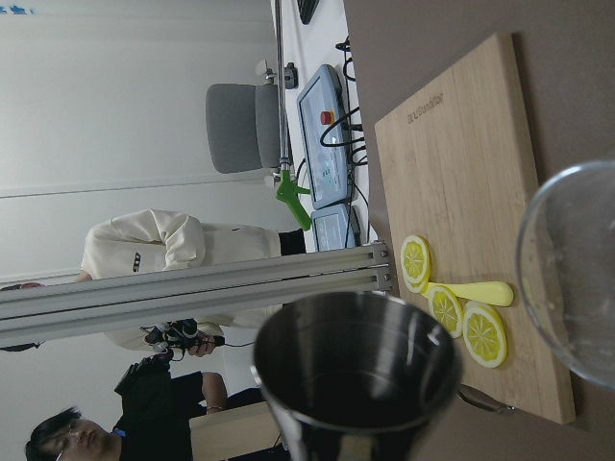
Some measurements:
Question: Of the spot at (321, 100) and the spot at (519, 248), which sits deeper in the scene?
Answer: spot at (321, 100)

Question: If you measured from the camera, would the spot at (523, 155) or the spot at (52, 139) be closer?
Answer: spot at (523, 155)

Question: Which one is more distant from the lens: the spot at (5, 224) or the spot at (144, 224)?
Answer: spot at (5, 224)

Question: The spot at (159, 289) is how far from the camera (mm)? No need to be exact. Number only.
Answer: 539

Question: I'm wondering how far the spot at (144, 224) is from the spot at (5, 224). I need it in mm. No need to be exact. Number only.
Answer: 1175

